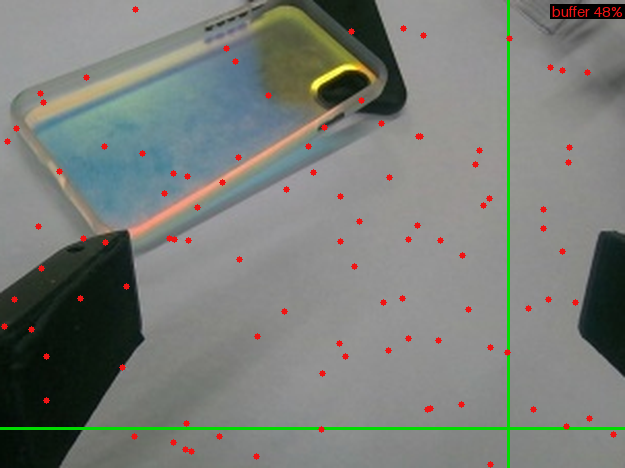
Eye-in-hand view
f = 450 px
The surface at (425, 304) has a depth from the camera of 18.7 centimetres.
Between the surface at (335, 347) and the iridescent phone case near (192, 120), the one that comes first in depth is the surface at (335, 347).
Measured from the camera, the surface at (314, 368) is 16.0 centimetres away.
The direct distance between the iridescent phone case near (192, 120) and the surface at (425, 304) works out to 12.8 centimetres.
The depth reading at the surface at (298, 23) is 24.6 centimetres.
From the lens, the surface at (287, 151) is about 20.4 centimetres away.
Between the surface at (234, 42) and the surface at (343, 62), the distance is 5.7 centimetres.
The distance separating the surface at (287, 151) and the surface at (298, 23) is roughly 8.8 centimetres.
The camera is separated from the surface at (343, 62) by 23.5 centimetres.
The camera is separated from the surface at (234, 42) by 22.7 centimetres.
